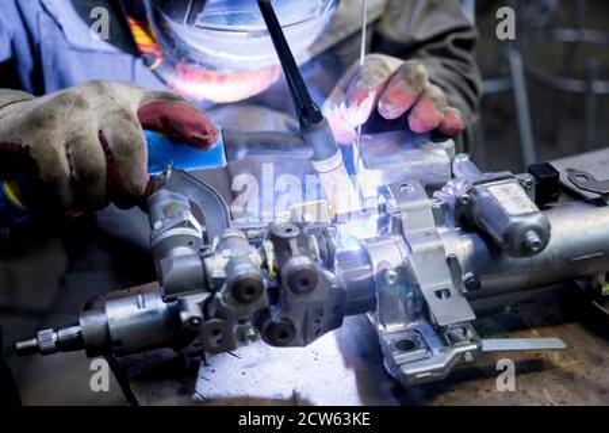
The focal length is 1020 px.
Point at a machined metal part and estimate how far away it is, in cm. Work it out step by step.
Location: (501, 207)
Opposite edges: (454, 167), (544, 245)
Size in the image = sqrt((544 - 454)^2 + (245 - 167)^2) = 119 px
Real size ≈ 9.4 cm
Depth = focal length * real size / size in the image = 1020 * 9.4 / 119 = 80.6 cm
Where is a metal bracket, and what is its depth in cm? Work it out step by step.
Location: (429, 256)
Opposite edges: (402, 183), (454, 324)
Size in the image = sqrt((454 - 402)^2 + (324 - 183)^2) = 150 px
Real size ≈ 11.6 cm
Depth = focal length * real size / size in the image = 1020 * 11.6 / 150 = 78.9 cm
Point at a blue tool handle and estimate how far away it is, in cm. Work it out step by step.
Location: (180, 154)
Opposite edges: (148, 152), (225, 160)
Size in the image = sqrt((225 - 148)^2 + (160 - 152)^2) = 77 px
Real size ≈ 6.7 cm
Depth = focal length * real size / size in the image = 1020 * 6.7 / 77 = 88.8 cm
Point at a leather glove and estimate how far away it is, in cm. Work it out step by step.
Location: (390, 98)
Opposite edges: (330, 94), (458, 110)
Size in the image = sqrt((458 - 330)^2 + (110 - 94)^2) = 129 px
Real size ≈ 12.6 cm
Depth = focal length * real size / size in the image = 1020 * 12.6 / 129 = 99.6 cm
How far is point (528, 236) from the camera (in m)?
0.777
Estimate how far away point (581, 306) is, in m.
0.880
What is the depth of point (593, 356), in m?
0.832
